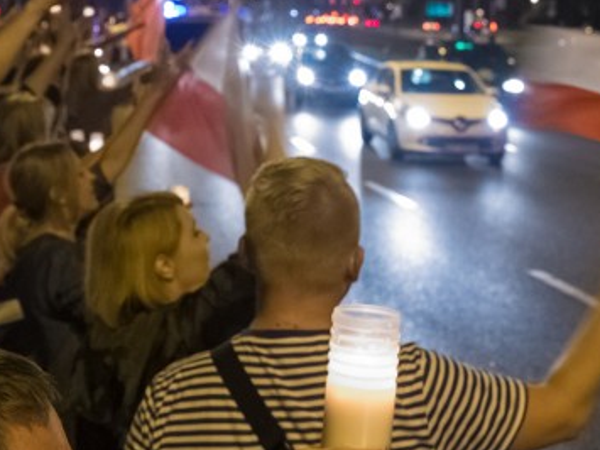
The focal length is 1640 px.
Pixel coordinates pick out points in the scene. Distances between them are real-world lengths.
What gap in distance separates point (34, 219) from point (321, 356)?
8.79ft

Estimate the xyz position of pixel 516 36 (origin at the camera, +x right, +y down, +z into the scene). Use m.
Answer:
(0.77, -0.67, 5.83)

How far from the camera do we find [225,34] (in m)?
6.54

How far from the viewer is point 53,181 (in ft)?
17.9

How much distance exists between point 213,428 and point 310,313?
0.92 feet

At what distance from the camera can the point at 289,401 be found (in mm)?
3015

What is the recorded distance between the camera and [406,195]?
20759mm

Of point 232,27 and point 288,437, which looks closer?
point 288,437

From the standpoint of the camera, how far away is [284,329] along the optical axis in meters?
3.09

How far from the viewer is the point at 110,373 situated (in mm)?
3957

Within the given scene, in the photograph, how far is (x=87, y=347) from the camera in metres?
4.09

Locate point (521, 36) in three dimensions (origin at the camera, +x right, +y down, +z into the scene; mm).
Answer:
(784, -669, 5779)

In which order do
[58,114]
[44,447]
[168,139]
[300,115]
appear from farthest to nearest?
1. [300,115]
2. [58,114]
3. [168,139]
4. [44,447]

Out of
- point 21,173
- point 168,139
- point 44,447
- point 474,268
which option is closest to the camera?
point 44,447

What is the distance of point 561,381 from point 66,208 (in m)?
2.63

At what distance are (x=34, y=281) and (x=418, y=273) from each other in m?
9.21

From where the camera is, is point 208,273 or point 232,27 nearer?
point 208,273

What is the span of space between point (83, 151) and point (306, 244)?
22.9ft

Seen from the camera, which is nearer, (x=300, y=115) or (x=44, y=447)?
(x=44, y=447)

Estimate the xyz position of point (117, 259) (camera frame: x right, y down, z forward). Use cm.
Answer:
(-46, 9, 422)

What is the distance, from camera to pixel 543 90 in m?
5.57

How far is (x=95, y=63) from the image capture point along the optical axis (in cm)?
1025

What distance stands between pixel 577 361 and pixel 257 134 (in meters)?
2.20
